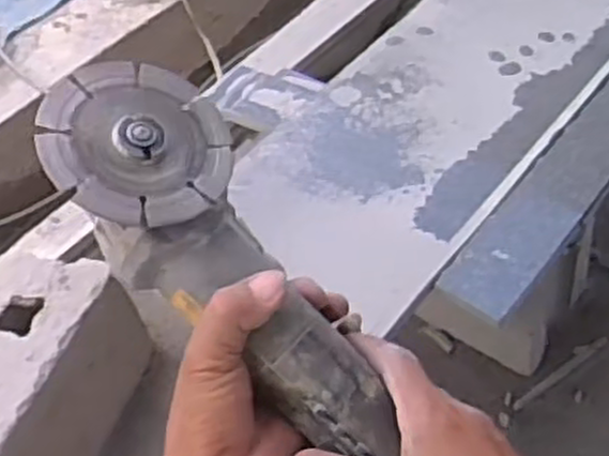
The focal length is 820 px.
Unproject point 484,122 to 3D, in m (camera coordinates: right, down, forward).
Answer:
(0.202, -0.118, 0.904)

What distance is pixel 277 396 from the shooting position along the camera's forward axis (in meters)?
0.470

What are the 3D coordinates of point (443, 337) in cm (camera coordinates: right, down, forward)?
(17.3, 13.4, 101.8)

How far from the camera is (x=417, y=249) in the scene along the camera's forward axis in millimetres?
809

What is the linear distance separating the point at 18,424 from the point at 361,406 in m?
0.513

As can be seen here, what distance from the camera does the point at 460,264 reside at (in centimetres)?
78.7

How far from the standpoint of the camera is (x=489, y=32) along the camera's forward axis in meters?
1.016

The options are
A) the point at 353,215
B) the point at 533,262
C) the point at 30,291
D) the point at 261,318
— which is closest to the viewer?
the point at 261,318

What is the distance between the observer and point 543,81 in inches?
37.00

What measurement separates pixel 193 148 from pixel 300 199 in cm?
40.9

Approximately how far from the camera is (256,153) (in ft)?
3.046

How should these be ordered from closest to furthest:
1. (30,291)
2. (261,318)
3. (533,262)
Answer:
(261,318)
(533,262)
(30,291)

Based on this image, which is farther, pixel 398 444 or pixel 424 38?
pixel 424 38

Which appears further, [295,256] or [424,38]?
[424,38]

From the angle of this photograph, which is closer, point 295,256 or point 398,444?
point 398,444

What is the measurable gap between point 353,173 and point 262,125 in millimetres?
151

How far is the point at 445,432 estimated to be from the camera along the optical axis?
1.398ft

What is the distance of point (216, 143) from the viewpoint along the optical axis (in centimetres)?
48.1

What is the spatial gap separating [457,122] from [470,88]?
6.4cm

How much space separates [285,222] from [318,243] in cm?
4.6

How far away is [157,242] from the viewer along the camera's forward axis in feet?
1.502

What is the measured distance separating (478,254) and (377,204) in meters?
0.120

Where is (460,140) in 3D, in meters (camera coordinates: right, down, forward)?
(0.173, -0.096, 0.890)
